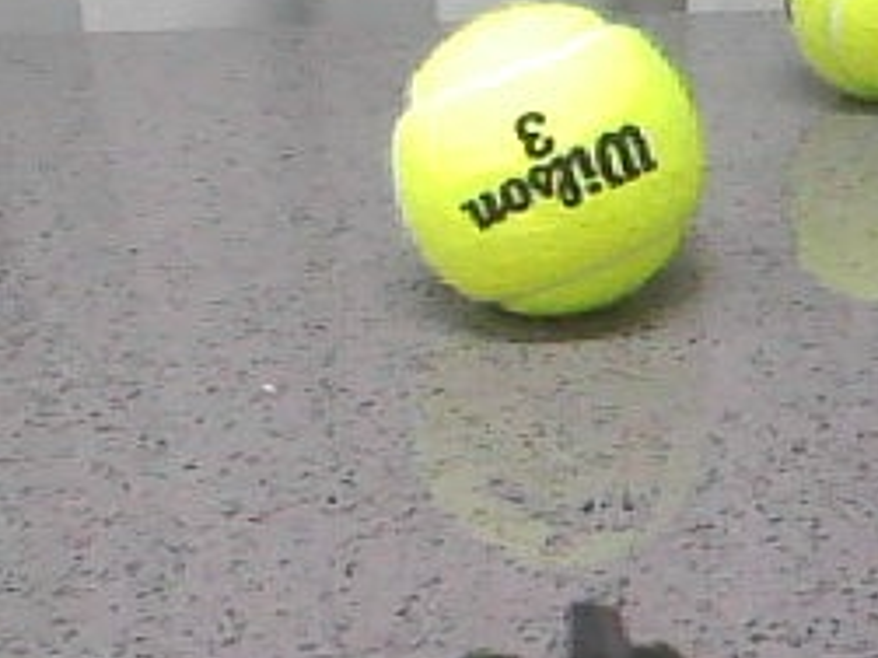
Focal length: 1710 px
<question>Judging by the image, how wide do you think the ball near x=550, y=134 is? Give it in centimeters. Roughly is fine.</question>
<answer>I'd put it at 7 cm.</answer>
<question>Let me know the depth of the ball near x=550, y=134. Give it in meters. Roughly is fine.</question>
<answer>Approximately 0.36 m.</answer>
